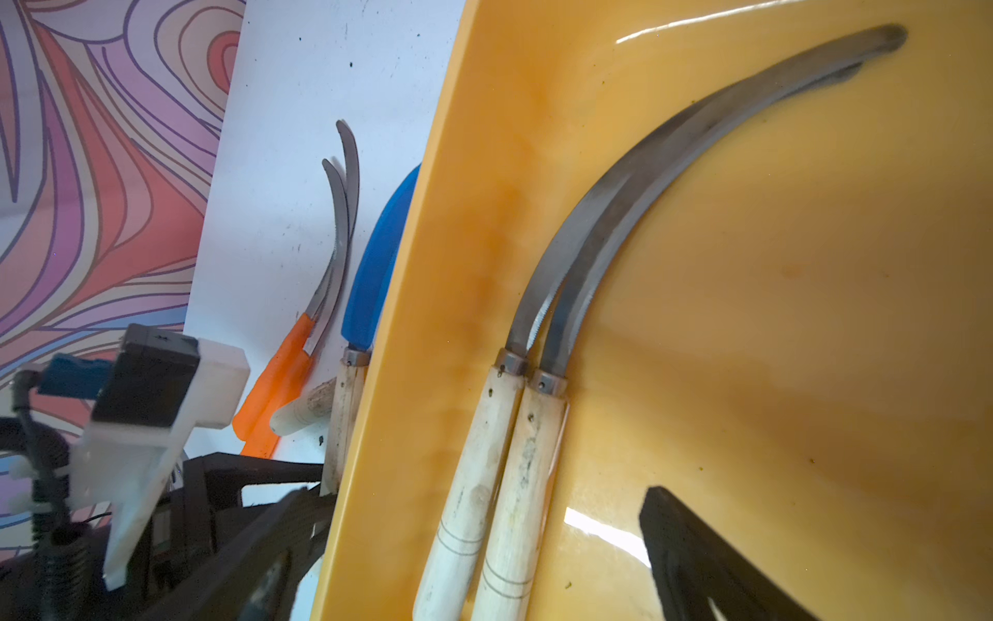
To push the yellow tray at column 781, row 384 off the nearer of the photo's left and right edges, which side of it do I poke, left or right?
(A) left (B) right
(A) left
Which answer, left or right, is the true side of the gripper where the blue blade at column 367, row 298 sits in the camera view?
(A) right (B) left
(B) left
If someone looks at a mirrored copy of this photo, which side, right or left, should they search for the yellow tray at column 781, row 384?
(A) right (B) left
(B) left
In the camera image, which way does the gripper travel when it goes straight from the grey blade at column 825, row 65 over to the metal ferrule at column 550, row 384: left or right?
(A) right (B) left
(B) left
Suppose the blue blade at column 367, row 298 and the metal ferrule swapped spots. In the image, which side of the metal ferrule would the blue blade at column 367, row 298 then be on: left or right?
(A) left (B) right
(B) right
